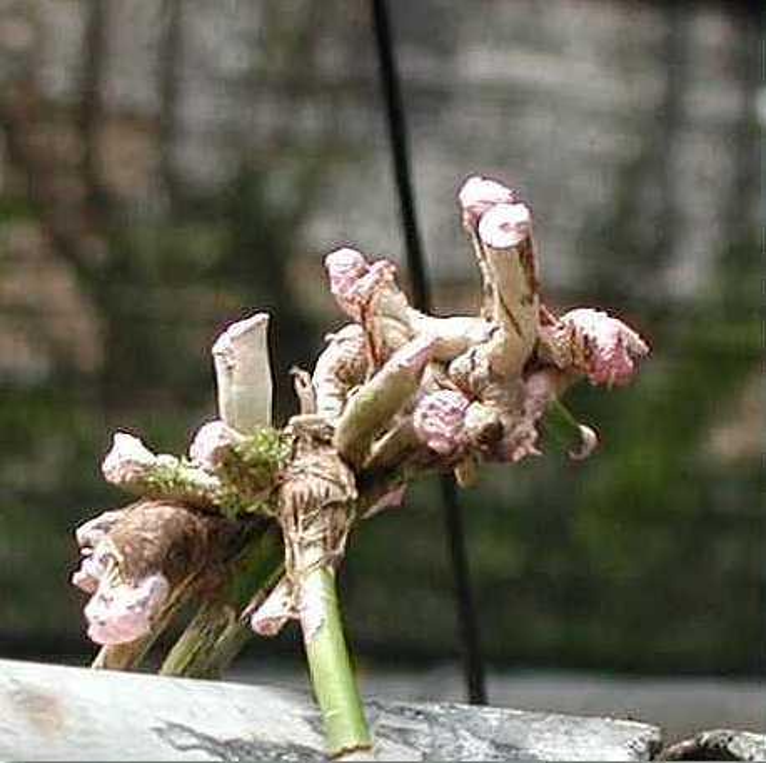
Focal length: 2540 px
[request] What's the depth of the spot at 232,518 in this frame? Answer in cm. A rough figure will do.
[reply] 58 centimetres.
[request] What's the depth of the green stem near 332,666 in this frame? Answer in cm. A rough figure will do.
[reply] 53 centimetres.
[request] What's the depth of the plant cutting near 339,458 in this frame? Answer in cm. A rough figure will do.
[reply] 57 centimetres.
